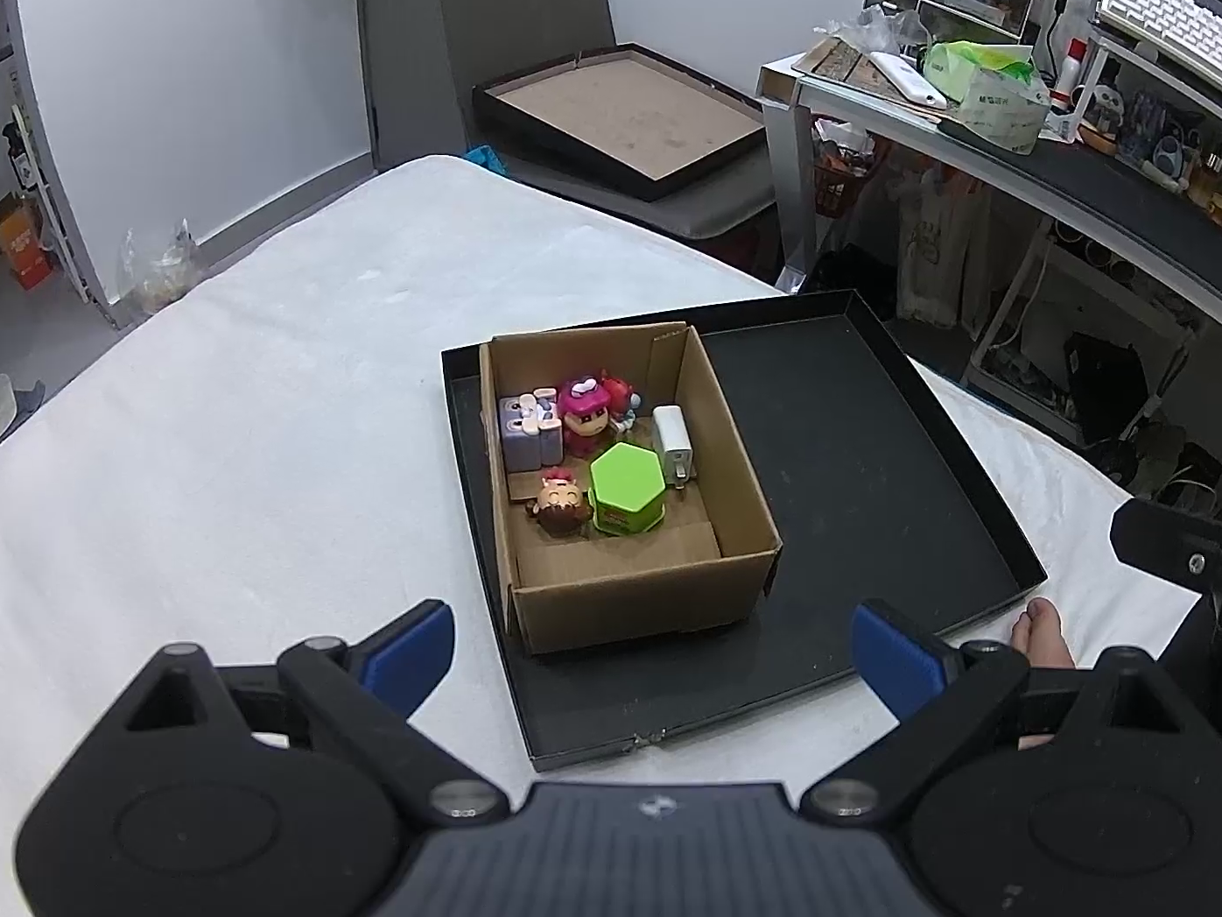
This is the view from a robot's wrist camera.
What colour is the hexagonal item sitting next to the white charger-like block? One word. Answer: Green
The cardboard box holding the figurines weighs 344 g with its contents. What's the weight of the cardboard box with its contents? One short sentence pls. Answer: The cardboard box with its contents weighs 344 g.
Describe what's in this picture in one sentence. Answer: A two-jawed gripper faces a white-covered table where a small cardboard box of toy figurines and other little items sits in a black tray, with a cluttered desk in the background.
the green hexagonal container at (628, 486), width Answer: 0.050 metres.
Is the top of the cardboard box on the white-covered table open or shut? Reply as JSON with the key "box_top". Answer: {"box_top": "open"}
